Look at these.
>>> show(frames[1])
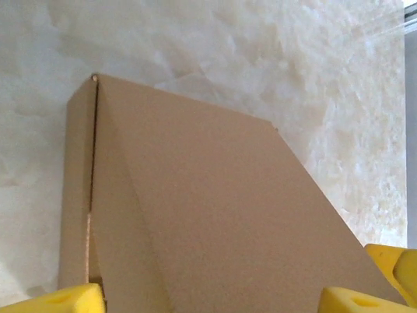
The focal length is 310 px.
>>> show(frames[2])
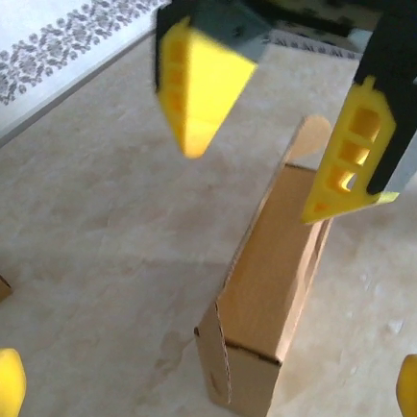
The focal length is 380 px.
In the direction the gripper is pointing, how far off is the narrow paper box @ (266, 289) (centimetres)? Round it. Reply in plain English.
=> The fingertips would draw even with the narrow paper box @ (266, 289) after a forward move of 12cm.
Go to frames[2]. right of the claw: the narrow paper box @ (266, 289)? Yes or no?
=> Yes.
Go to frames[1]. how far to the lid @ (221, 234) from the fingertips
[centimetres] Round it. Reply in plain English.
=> The lid @ (221, 234) sits 4cm from the gripper's fingertips.
